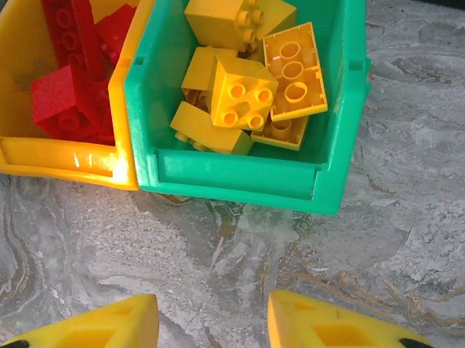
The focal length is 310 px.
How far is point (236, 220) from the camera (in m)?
0.210
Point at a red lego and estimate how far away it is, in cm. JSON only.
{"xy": [69, 17], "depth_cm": 24.2}
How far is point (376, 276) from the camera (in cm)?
17.9
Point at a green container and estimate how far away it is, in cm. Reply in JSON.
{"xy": [303, 180], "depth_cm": 16.6}
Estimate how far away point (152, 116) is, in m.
0.185
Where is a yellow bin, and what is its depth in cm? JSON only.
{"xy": [14, 56], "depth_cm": 22.8}
